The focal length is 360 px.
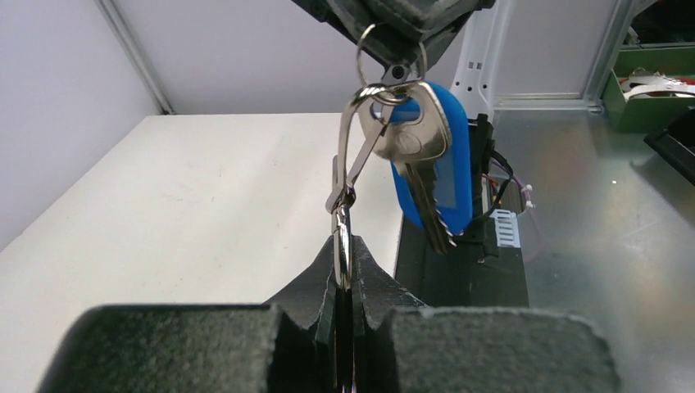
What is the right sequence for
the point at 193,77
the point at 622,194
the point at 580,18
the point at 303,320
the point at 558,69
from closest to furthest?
the point at 303,320
the point at 622,194
the point at 580,18
the point at 558,69
the point at 193,77

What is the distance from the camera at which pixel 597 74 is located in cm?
65.7

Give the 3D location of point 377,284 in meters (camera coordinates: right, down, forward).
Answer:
(0.006, 0.022, 0.092)

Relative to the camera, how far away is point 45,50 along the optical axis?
655mm

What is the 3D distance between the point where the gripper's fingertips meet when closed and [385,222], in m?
0.405

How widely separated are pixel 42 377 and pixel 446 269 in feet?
1.750

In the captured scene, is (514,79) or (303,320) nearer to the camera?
(303,320)

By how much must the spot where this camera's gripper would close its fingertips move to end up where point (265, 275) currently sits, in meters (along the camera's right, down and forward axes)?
(-0.122, 0.089, 0.360)

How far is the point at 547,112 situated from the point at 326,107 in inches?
18.41

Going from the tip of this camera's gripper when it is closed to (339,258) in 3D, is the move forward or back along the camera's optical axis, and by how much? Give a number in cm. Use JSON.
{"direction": "back", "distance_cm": 3.5}

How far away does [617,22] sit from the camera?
0.591 metres

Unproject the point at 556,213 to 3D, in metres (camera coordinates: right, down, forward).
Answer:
(0.300, 0.019, 0.521)

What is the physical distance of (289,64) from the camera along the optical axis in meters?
0.779

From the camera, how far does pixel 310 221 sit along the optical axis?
571 mm

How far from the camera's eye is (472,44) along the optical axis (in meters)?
0.421

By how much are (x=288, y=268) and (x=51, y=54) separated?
0.625 m

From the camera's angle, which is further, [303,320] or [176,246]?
[176,246]

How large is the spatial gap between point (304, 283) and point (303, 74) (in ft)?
2.517

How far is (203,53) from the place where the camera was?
800mm

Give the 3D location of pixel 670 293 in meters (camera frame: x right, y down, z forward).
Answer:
(0.378, 0.110, 0.417)

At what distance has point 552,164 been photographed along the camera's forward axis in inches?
23.22

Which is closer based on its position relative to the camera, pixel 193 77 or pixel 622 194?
pixel 622 194

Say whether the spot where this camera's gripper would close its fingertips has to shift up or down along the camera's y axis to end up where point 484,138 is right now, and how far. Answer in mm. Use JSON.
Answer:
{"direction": "up", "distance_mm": 100}

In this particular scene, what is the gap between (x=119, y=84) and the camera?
31.77 inches

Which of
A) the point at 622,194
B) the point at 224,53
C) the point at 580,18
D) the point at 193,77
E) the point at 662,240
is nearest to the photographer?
the point at 662,240

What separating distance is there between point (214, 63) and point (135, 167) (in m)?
0.290

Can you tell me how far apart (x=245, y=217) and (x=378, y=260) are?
242 millimetres
